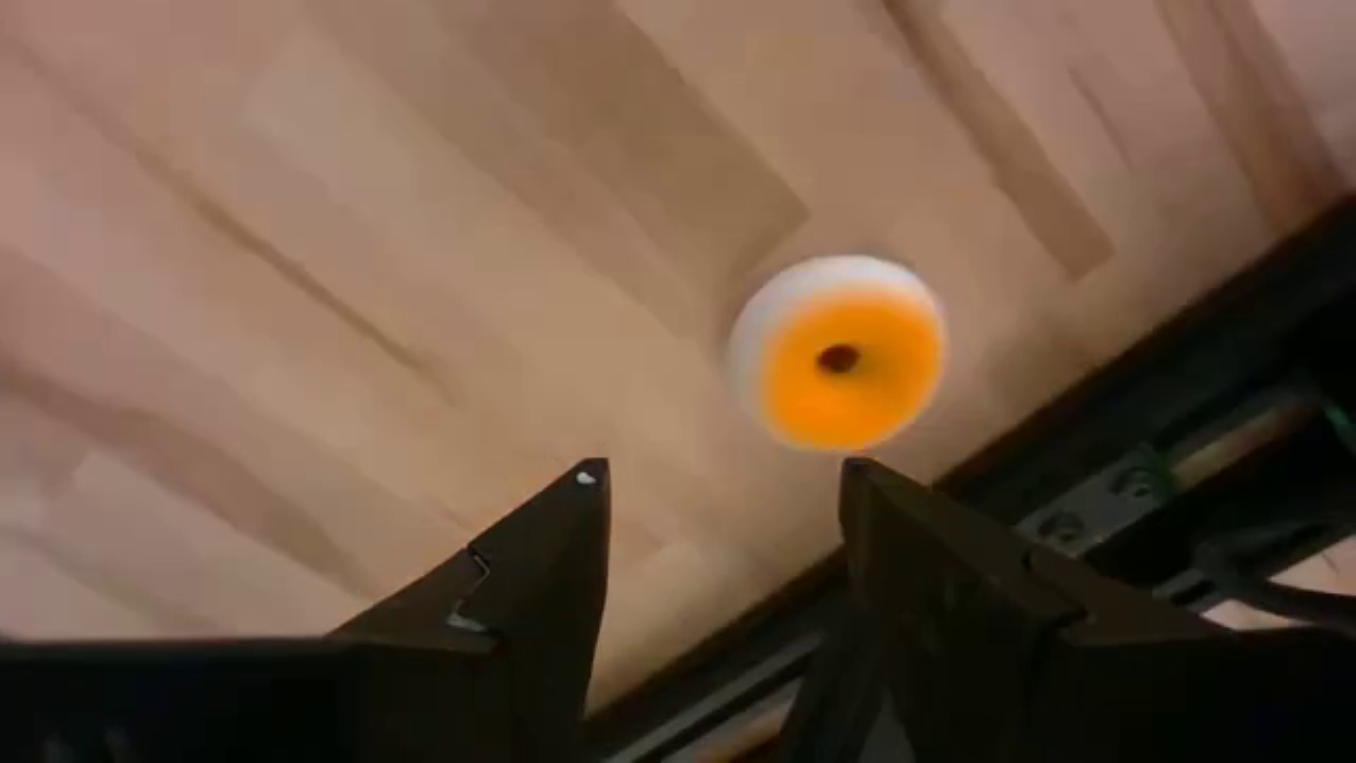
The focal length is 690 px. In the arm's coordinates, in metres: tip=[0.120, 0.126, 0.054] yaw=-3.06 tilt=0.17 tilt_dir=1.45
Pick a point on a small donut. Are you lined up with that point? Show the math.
Small donut: pixel (840, 331)
Where the gripper would land: (729, 331)
Offset right in the picture: about 0.024 m
Offset up in the picture: about 0.003 m
Picture right, in the arm's axes = (cos(yaw), sin(yaw)) = (cos(-3.06), sin(-3.06)) = (-0.997, -0.082)
Picture up, in the arm's axes = (-sin(yaw), cos(yaw)) = (0.082, -0.997)
Move = offset right * picture right + offset up * picture up = 0.024 * (-0.997, -0.082) + 0.003 * (0.082, -0.997) = (-0.024, -0.005) m
Target = tip + move = (0.120, 0.126) + (-0.024, -0.005) = (0.096, 0.121) m
Distance to move = sqrt((-0.024)^2 + (-0.005)^2) = 0.025 m
Lined up (within 0.02 m)? 0.025 >= 0.02, so no
